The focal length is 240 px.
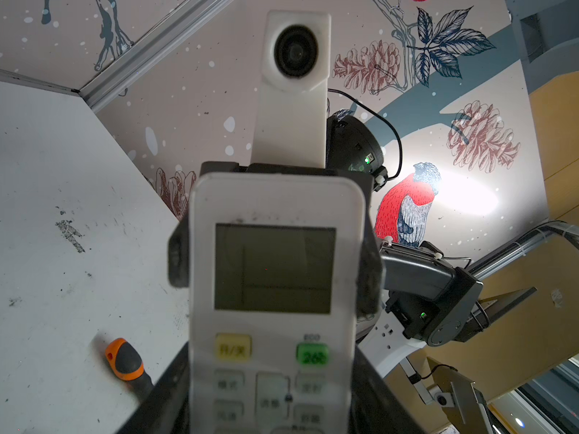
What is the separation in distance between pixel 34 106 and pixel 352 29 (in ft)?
2.145

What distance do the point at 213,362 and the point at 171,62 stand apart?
2.199 ft

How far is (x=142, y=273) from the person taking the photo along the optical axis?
37.4 cm

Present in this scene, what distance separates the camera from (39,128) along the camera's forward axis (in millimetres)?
329

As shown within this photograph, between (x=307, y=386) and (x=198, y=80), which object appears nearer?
(x=307, y=386)

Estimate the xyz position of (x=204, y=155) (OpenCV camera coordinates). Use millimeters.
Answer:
(-228, -152, 625)

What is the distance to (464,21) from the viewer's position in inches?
24.44

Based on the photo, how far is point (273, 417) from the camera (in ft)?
0.245

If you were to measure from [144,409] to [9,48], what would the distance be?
1.780 ft

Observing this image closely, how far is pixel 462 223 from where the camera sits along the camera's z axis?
2.637 feet

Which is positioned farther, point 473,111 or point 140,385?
point 473,111

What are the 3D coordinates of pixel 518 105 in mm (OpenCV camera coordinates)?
(608, -281, 704)

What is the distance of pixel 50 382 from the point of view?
199mm

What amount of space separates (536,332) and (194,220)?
1.437 m

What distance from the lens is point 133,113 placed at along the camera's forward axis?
57.0 cm

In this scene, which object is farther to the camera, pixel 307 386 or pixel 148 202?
pixel 148 202

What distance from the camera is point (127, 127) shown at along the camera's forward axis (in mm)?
577

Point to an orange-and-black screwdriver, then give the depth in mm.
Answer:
(125, 362), 250 mm
